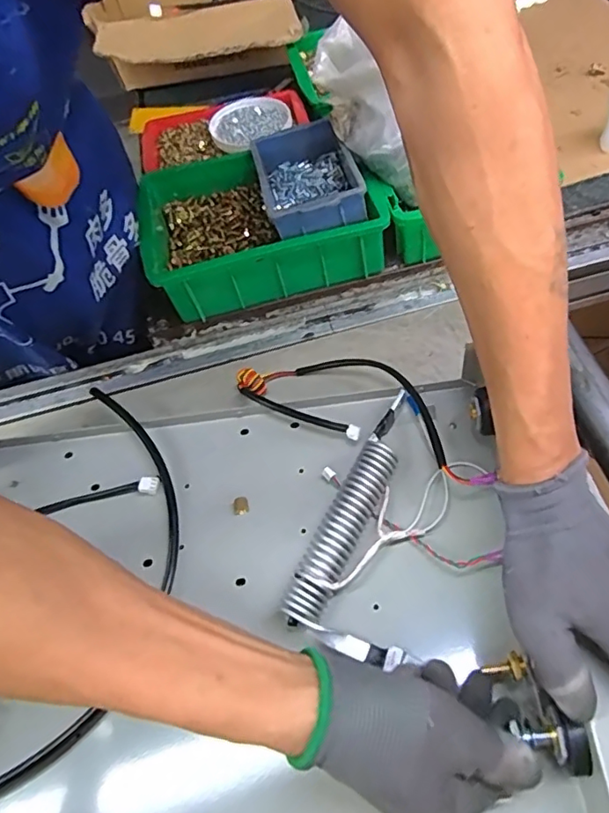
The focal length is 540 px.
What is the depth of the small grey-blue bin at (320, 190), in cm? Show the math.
Edges: (297, 126), (323, 231)
Actual size ≈ 11.4 cm
Apparent size = √((323 − 297)² + (231 − 126)²) = 108 px
Distance = focal length × actual size ÷ apparent size = 540 × 11.4 ÷ 108 = 57.0 cm
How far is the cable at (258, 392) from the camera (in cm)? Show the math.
Edges: (238, 371), (444, 449)
Actual size ≈ 20.0 cm
Apparent size = √((444 − 238)² + (449 − 371)²) = 220 px
Distance = focal length × actual size ÷ apparent size = 540 × 20.0 ÷ 220 = 49.1 cm
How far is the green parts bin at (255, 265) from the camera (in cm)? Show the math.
Edges: (140, 255), (388, 200)
Actual size ≈ 28.2 cm
Apparent size = √((388 − 140)² + (255 − 200)²) = 254 px
Distance = focal length × actual size ÷ apparent size = 540 × 28.2 ÷ 254 = 60.0 cm
